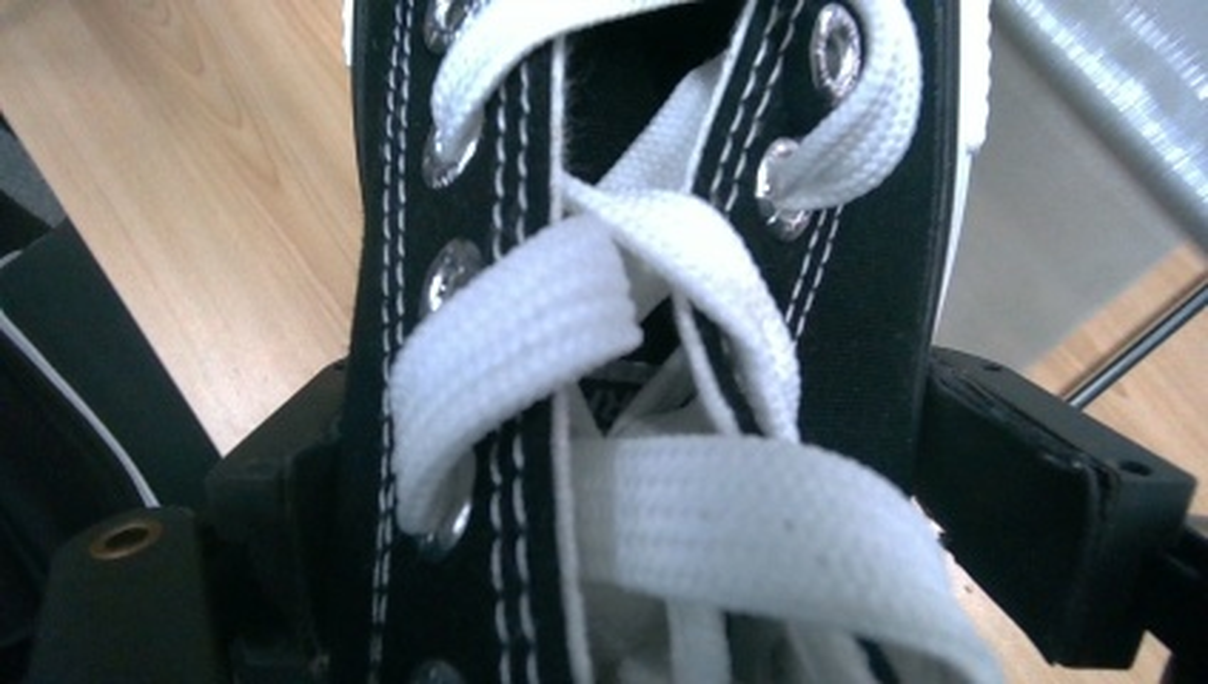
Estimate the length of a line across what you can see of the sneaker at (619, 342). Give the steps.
Real span ≈ 6.7 cm
Endpoints: (351, 342), (927, 342)
Apparent span = 927 - 351 = 576 px
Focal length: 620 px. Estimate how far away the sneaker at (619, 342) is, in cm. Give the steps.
Distance from the camera = focal length · real span / apparent span = 620 · 6.7 / 576 = 7.2 cm
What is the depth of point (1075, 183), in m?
0.32
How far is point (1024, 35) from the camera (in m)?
0.33
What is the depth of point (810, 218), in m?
0.07
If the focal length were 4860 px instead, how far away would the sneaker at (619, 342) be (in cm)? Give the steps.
Distance from the camera = focal length · real span / apparent span = 4860 · 6.7 / 576 = 56.5 cm
